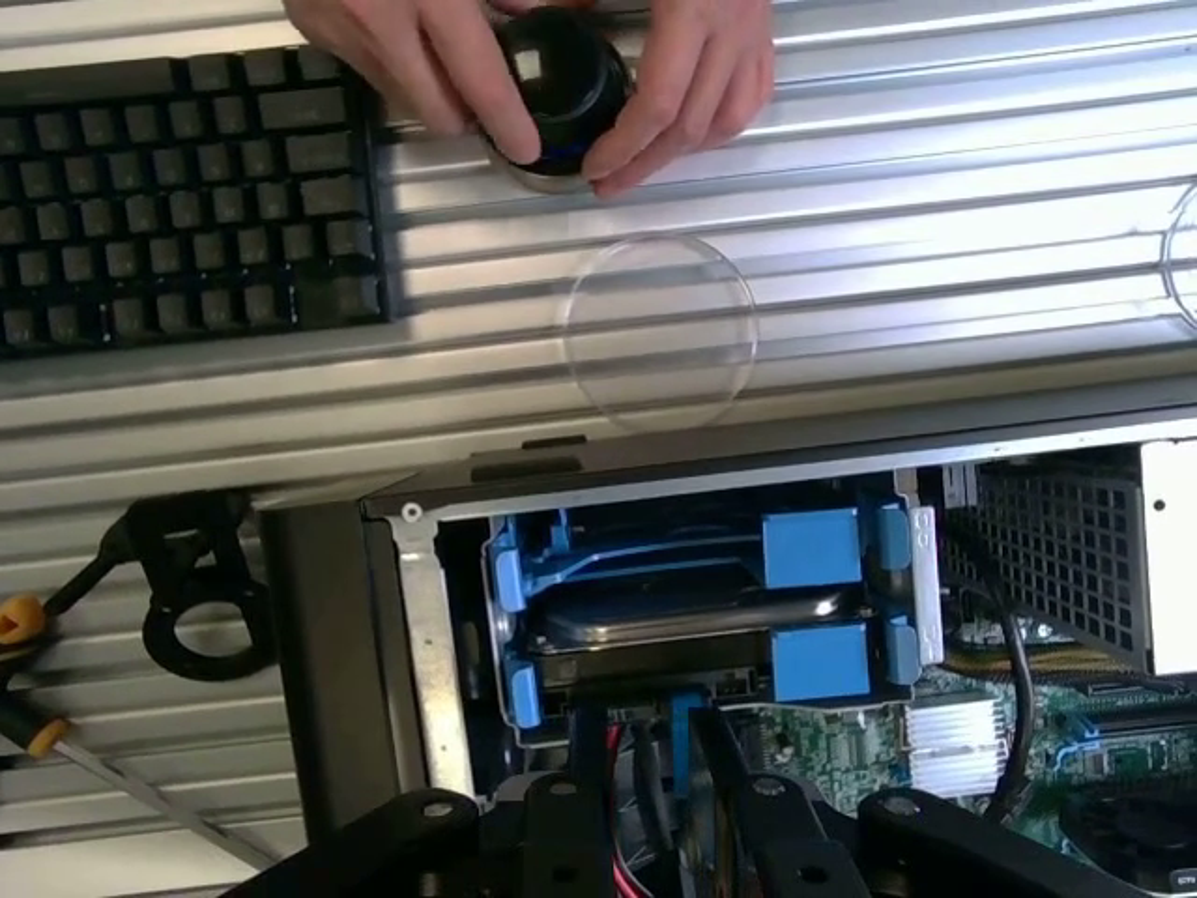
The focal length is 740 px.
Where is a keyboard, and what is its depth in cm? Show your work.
Pixel: (189, 201)
Endpoints: (171, 59), (195, 339)
Size in the image = sqrt((195 - 171)**2 + (339 - 59)**2) = 281 px
Physical size ~ 12.0 cm
Distance from the camera = focal length * physical size / size in the image = 740 * 12.0 / 281 = 31.6 cm
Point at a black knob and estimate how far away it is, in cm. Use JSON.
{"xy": [571, 75], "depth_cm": 29.5}
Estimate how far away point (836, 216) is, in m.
0.35
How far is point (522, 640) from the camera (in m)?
0.21
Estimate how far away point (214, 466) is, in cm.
35.6
